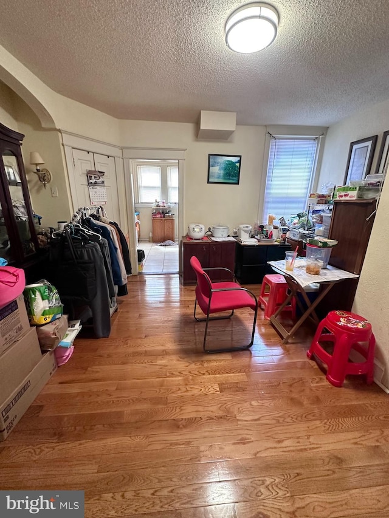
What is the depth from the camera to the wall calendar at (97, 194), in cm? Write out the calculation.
Opposite edges: (97, 186), (97, 205)
Physical span across the view ≈ 29.4 cm
Span in pixels = 205 - 186 = 19 px
Focal length ≈ 200 px
Depth = focal length × physical span / span in pixels = 200 × 29.4 / 19 = 309.5 cm
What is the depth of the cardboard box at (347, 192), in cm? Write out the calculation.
Opposite edges: (333, 192), (358, 192)
Physical span across the view ≈ 22.7 cm
Span in pixels = 358 - 333 = 25 px
Depth = focal length × physical span / span in pixels = 200 × 22.7 / 25 = 181.6 cm
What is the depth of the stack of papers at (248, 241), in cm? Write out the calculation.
Opposite edges: (240, 241), (257, 241)
Physical span across the view ≈ 27.6 cm
Span in pixels = 257 - 240 = 17 px
Depth = focal length × physical span / span in pixels = 200 × 27.6 / 17 = 324.7 cm
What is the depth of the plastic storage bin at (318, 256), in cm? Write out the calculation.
Opposite edges: (305, 254), (329, 258)
Physical span across the view ≈ 24.9 cm
Span in pixels = √((329 - 305)² + (258 - 254)²) = 24 px
Depth = focal length × physical span / span in pixels = 200 × 24.9 / 24 = 207.5 cm
